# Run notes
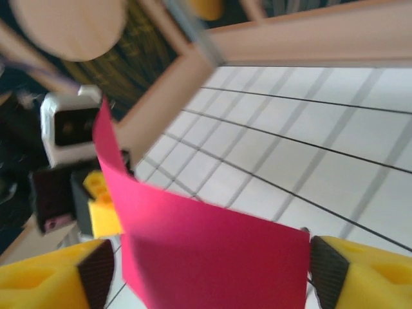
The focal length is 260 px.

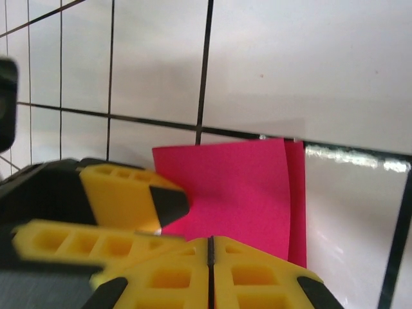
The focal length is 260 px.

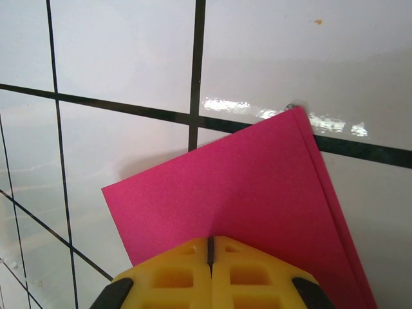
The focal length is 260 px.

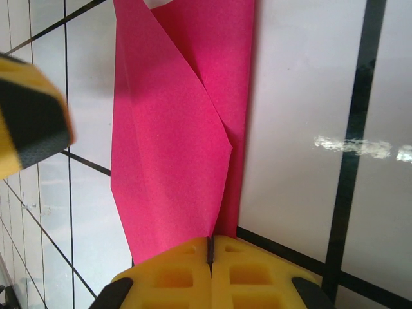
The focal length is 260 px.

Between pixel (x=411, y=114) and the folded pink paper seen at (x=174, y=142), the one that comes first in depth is pixel (x=411, y=114).
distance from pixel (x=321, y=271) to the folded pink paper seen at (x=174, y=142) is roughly three inches
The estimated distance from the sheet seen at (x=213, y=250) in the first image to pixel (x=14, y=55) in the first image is thirty inches.
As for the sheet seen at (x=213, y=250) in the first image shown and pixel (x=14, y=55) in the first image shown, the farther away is pixel (x=14, y=55) in the first image shown.
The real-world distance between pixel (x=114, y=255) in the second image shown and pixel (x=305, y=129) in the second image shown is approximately four inches.
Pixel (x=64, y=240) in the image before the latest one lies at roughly seven inches from the camera.
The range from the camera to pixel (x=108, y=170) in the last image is six inches.
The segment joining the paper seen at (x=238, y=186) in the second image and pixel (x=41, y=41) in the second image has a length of twelve inches.
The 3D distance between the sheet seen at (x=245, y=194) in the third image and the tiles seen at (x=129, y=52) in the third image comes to three inches.
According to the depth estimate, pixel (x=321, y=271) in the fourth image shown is three inches from the camera.
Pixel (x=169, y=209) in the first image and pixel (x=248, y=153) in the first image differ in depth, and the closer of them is pixel (x=169, y=209) in the first image.
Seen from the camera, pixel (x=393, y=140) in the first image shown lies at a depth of fifteen inches.
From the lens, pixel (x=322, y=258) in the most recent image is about three inches away.
